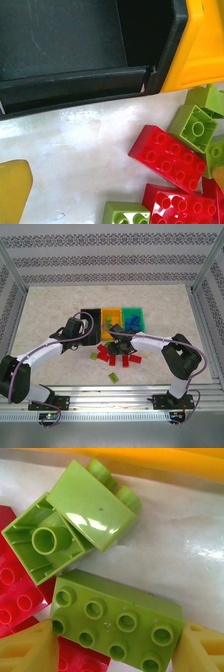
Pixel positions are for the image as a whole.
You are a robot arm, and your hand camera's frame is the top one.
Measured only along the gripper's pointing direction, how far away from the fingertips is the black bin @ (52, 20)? about 10.6 cm
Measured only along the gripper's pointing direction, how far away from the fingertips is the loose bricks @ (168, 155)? about 7.1 cm
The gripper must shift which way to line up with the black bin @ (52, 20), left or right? left
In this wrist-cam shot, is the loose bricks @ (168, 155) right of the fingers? yes
